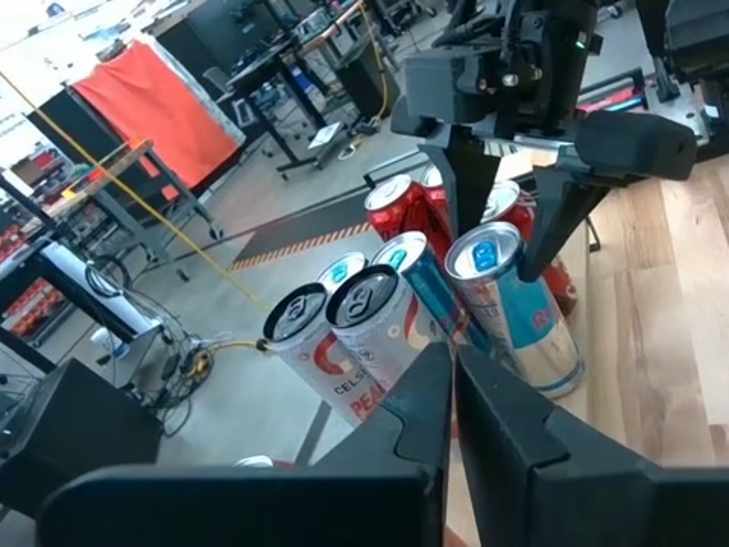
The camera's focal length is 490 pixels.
Prompt: Depth of the surface at x=254, y=409 from the viewer? No need to be exact.
Response: 2.3 m

Prompt: depth of the surface at x=608, y=272
No need to be exact.
Response: 0.5 m

Prompt: Where along the depth axis is the surface at x=2, y=287, counting from the camera? No need to be exact.
Response: 2.7 m

